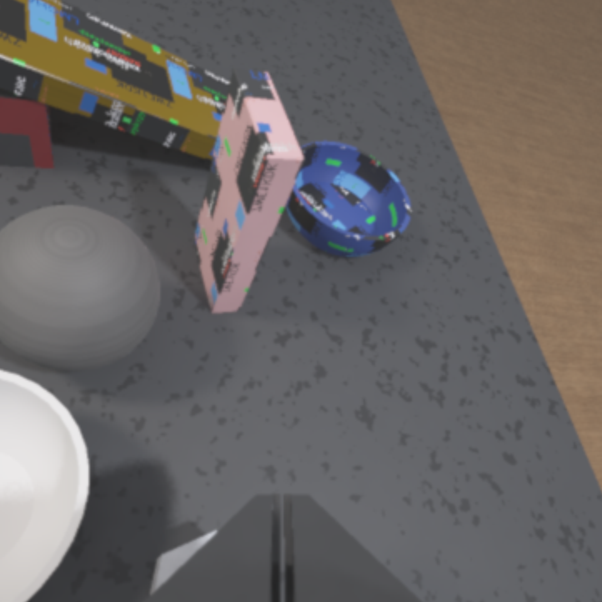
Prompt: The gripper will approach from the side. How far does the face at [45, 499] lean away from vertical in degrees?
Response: 46

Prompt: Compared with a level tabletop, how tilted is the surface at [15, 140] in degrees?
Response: 90

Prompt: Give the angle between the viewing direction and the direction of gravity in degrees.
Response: 40

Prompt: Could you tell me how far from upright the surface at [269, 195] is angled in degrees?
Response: 0

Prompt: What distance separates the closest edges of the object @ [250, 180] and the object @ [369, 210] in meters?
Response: 0.048

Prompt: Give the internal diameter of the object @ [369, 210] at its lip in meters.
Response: 0.083

